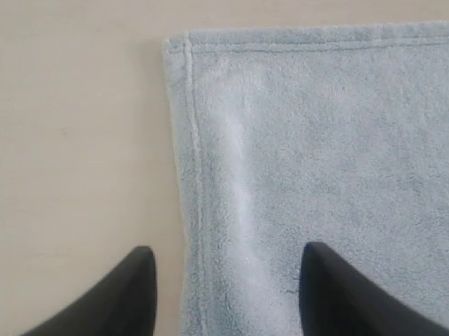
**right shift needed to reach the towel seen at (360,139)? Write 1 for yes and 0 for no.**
1

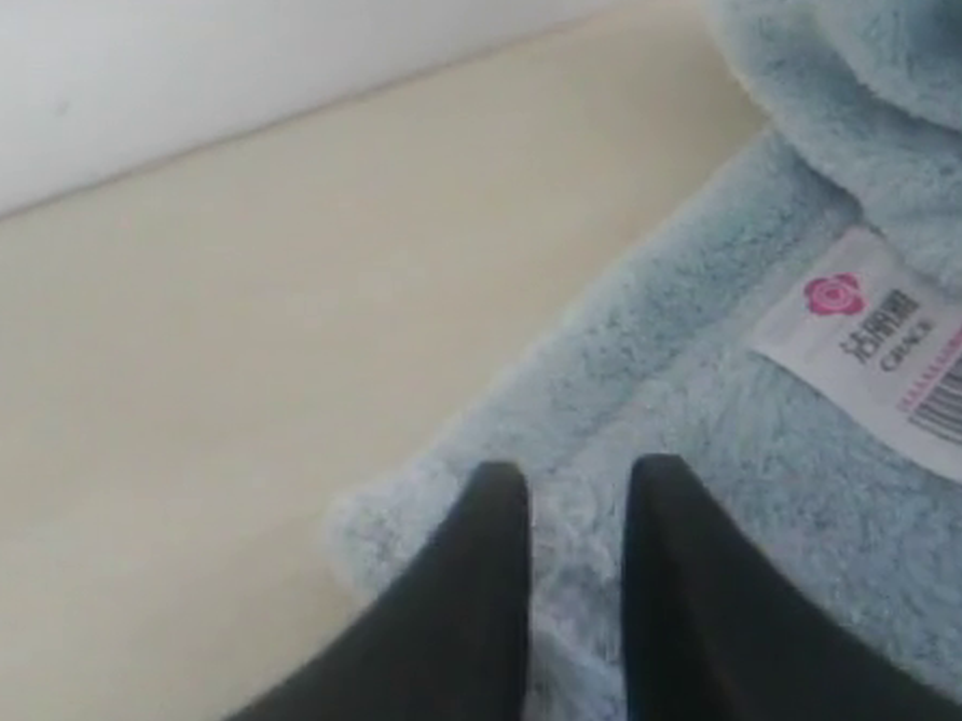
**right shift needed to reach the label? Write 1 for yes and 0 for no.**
1

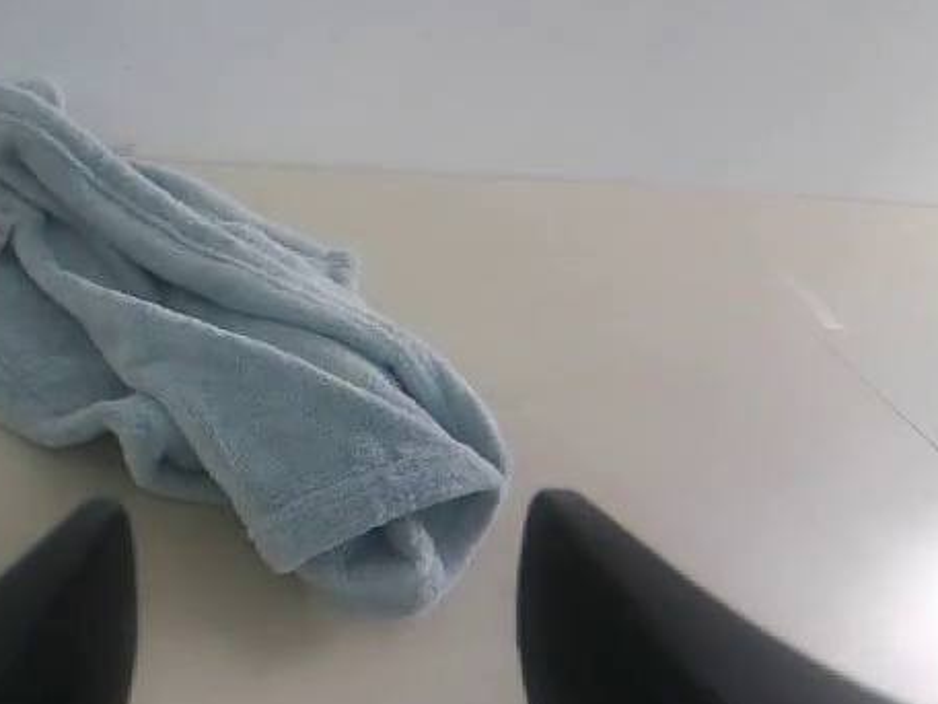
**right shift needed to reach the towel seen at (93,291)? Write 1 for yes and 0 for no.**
0

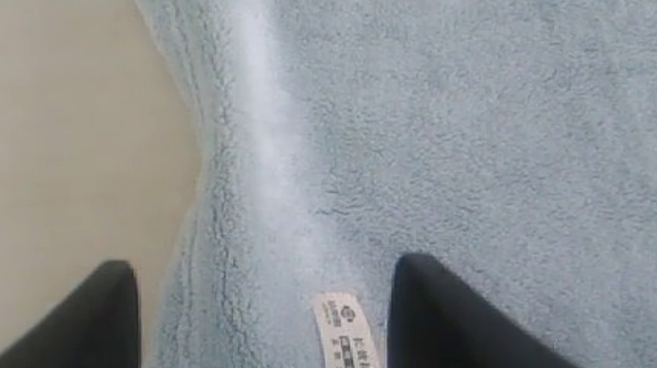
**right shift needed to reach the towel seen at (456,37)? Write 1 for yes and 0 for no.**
1

